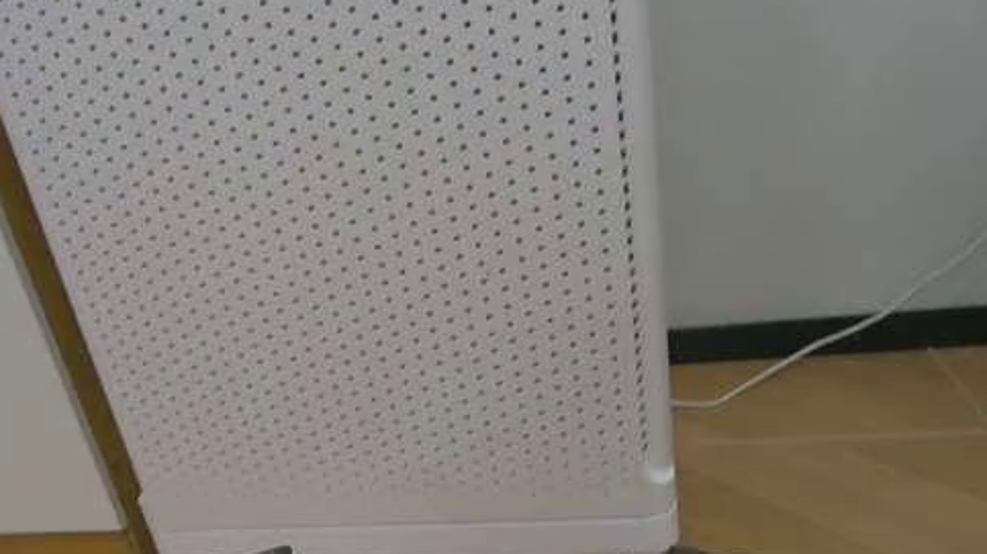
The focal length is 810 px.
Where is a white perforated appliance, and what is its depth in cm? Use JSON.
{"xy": [325, 115], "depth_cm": 63.5}
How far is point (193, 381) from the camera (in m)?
0.775
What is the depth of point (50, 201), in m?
0.720
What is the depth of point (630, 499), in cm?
74.0
